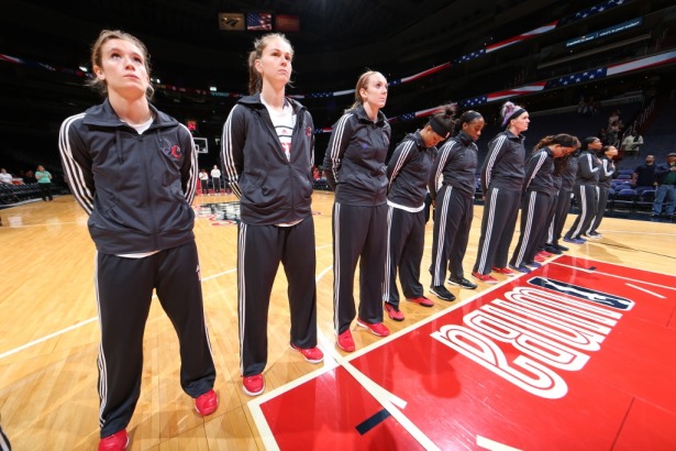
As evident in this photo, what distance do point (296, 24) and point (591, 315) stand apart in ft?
62.0

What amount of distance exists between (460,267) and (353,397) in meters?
2.31

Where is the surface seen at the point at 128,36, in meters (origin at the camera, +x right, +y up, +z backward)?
(-1.00, 0.90, -1.38)

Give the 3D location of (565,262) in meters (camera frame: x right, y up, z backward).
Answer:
(3.44, -0.56, -4.37)

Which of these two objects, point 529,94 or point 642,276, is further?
point 529,94

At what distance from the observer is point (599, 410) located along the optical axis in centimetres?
163

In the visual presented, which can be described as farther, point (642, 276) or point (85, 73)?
point (85, 73)

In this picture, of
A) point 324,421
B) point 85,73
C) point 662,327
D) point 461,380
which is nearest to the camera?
point 324,421

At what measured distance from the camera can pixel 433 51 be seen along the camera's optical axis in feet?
64.4

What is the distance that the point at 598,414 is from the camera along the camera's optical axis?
1613 mm

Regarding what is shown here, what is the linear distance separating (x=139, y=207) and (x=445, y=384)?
200 cm

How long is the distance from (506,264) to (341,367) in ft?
9.81

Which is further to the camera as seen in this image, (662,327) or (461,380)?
(662,327)

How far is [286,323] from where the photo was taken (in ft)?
8.66

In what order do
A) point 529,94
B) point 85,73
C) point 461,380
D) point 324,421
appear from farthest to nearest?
point 85,73 > point 529,94 > point 461,380 > point 324,421

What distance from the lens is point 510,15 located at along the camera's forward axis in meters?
15.4

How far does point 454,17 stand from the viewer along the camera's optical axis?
16.9 m

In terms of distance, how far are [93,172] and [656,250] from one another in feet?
24.8

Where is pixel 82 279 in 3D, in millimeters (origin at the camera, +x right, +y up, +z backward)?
(-3245, -692, -3672)

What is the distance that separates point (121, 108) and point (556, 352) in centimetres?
315

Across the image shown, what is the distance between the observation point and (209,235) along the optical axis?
6.19 m

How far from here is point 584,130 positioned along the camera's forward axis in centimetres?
1353

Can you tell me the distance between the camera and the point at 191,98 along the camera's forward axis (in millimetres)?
23422
